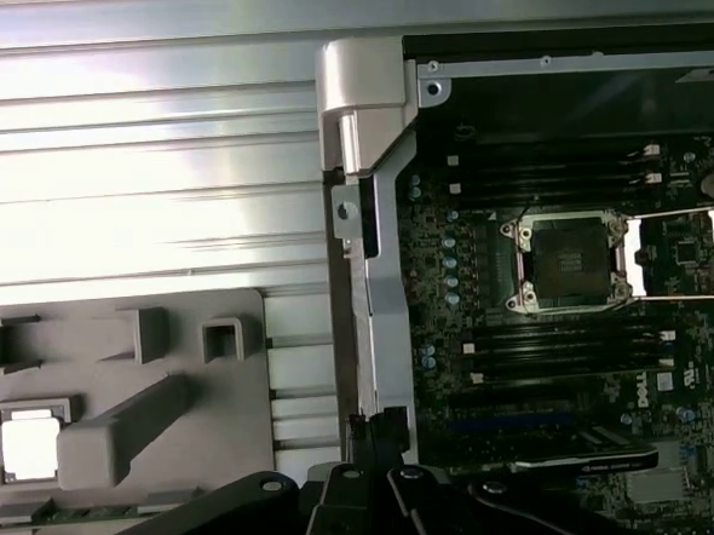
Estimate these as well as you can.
Could you estimate how far the spot at pixel (197, 114) is from the camera?
Answer:
roughly 14.5 inches
From where this photo was taken, how far away is the spot at pixel (201, 492)?
Answer:
roughly 14.0 inches
How much distance separates the camera from the spot at pixel (149, 259)?
Answer:
roughly 14.3 inches
Please determine how far apart the spot at pixel (196, 448) and the spot at pixel (197, 114) are.
Answer:
roughly 10.1 inches
The spot at pixel (44, 176) — depth?
Answer:
roughly 14.2 inches
distance from the spot at pixel (201, 492) to the spot at pixel (149, 259)?
Answer:
roughly 7.1 inches
Compute the depth of the spot at pixel (644, 239) in camera coordinates.
Answer:
roughly 14.4 inches
Has the spot at pixel (196, 448) got more than 21 inches of space between it and the camera?
Answer:
nope
